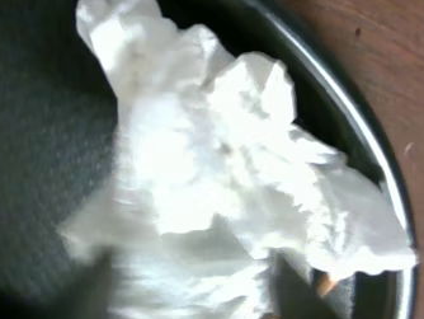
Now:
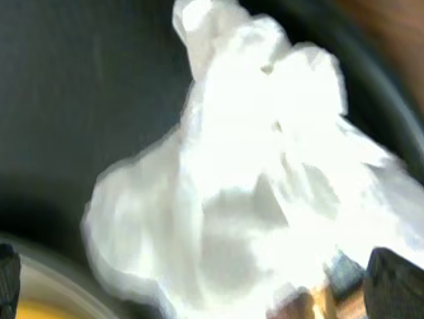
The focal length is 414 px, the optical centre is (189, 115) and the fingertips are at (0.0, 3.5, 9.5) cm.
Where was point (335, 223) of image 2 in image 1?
[299, 237]
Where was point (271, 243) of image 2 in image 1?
[236, 285]
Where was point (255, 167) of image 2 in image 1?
[207, 201]
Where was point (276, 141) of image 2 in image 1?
[225, 165]
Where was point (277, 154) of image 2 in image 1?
[228, 178]
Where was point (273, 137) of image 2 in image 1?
[222, 162]
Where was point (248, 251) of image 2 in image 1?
[216, 299]
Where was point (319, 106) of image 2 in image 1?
[274, 118]
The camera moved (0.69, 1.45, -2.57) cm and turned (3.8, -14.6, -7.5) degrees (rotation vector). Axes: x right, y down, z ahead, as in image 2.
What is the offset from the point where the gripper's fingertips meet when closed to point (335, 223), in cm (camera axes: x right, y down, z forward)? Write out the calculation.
Same point in image 1: (299, 237)
Lens distortion: small
Without the rotation = (299, 237) rotated by (-3.8, 14.6, 7.5) degrees = (405, 305)
Parallax in y = 305 - 223 = 82 px
Pixels from centre = 305 - 115 = 190 px
Depth = (focal length * move down - pixels from centre * move ahead) / parallax = (414 * 1.45 - 190 * (-2.57)) / 82 = (600.3 - (-488.3)) / 82 = 1088.6 / 82 = 13.3 cm
Right of the camera = (x - centre x) * depth / focal length = (335 - 189) * 13.3 / 414 = 4.7 cm
Down from the camera = (y - centre y) * depth / focal length = (223 - 115) * 13.3 / 414 = 3.5 cm
From the fingertips = (right, down, depth) - fingertips = (4.7, 3.5, 13.3) - (0.0, 3.5, 9.5) = (4.7, 0.0, 3.8) cm
If I closed now, would that point be between the fingertips? no
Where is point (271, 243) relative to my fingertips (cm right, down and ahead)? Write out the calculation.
Same point in image 1: (236, 285)
Lens distortion: small
Without the rotation = (236, 285) rotated by (-3.8, 14.6, 7.5) degrees = (324, 342)
Parallax in y = 342 - 243 = 99 px
Pixels from centre = 342 - 115 = 227 px
Depth = (focal length * move down - pixels from centre * move ahead) / parallax = (414 * 1.45 - 227 * (-2.57)) / 99 = (600.3 - (-583.39)) / 99 = 1183.69 / 99 = 12.0 cm
Right of the camera = (x - centre x) * depth / focal length = (271 - 189) * 12.0 / 414 = 2.4 cm
Down from the camera = (y - centre y) * depth / focal length = (243 - 115) * 12.0 / 414 = 3.7 cm
From the fingertips = (right, down, depth) - fingertips = (2.4, 3.7, 12.0) - (0.0, 3.5, 9.5) = (2.4, 0.2, 2.5) cm
If I closed now, would that point be between the fingertips? no
